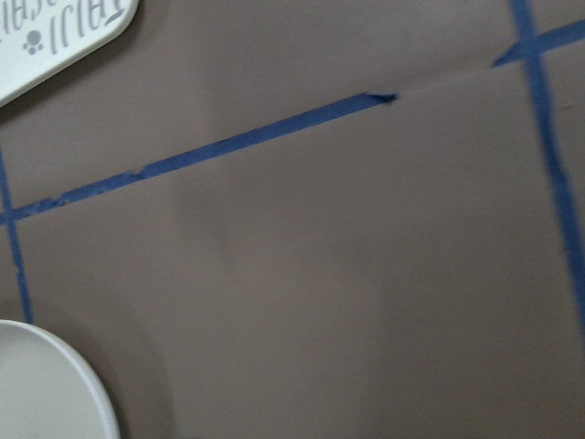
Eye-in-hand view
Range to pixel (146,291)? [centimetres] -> 31.6
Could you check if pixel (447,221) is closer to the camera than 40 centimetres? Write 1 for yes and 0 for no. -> 1
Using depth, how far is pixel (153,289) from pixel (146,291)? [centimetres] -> 0.6
